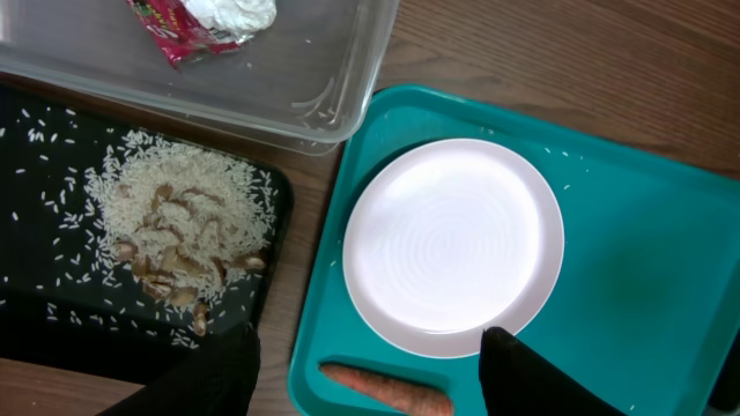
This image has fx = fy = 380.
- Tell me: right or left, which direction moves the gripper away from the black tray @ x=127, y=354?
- right
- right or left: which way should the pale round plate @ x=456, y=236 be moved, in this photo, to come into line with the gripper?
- left
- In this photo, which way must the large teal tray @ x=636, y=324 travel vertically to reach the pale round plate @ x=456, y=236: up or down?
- up
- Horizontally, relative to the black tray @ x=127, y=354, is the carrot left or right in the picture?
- right
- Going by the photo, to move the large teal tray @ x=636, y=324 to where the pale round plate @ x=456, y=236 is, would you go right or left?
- left
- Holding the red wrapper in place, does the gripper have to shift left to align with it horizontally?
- yep
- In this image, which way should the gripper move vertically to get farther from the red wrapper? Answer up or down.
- down
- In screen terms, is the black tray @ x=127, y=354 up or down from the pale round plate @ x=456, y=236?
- down
